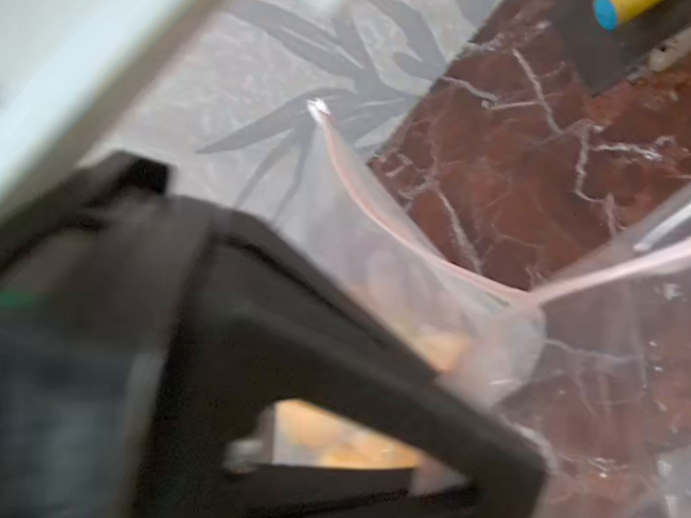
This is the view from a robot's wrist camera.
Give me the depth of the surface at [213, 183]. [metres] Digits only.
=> 0.688
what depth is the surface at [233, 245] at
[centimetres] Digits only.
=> 12.1
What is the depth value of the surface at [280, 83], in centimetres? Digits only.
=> 67.7
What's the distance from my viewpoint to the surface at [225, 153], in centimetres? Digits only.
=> 68.3
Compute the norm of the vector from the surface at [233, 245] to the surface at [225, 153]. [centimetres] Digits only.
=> 57.9
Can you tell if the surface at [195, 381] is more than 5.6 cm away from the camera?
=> Yes
